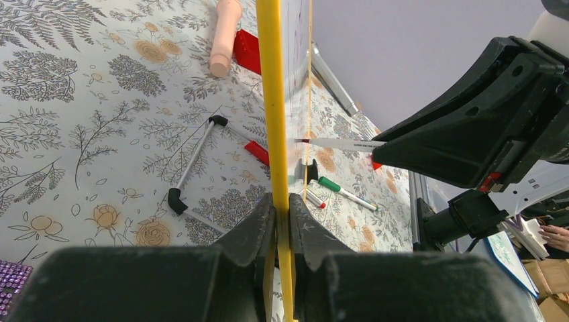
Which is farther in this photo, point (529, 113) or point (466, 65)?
point (466, 65)

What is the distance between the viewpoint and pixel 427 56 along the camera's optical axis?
2.430ft

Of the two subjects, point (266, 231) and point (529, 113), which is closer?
point (266, 231)

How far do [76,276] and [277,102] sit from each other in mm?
68

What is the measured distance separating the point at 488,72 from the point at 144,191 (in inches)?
11.39

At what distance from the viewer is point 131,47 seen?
349 millimetres

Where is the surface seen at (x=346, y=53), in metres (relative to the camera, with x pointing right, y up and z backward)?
(0.168, 0.306, -0.795)

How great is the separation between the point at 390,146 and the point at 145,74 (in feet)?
0.941

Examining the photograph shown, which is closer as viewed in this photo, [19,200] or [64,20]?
[19,200]

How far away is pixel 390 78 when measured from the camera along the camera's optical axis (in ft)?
2.598

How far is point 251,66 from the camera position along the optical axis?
512 millimetres

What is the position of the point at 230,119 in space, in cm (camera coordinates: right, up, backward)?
(-7.6, 6.1, -39.8)

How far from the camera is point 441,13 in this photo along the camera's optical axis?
68.9cm

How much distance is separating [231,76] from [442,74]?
580mm

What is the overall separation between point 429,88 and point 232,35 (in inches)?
22.10

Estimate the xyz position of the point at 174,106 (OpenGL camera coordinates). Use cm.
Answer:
(-13.2, 6.8, -34.0)

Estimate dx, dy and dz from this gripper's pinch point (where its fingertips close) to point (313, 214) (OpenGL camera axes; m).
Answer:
(0.039, -0.050, -0.247)

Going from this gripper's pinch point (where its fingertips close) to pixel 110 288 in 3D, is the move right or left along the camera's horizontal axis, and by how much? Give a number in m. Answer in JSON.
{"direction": "left", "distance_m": 0.017}

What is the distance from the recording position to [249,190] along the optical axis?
34.2cm

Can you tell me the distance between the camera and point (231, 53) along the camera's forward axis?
0.450m

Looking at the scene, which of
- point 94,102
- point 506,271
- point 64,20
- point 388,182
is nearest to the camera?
point 94,102

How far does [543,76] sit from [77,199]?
32.2 centimetres

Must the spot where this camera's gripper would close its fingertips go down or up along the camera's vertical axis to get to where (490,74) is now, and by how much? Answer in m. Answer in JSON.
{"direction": "up", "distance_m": 0.083}

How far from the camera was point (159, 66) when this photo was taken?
363mm

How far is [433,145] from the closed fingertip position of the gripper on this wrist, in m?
0.138

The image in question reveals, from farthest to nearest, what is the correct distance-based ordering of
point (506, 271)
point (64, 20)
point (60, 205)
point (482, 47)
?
point (506, 271) > point (482, 47) > point (64, 20) > point (60, 205)

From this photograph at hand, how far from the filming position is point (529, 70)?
0.169m
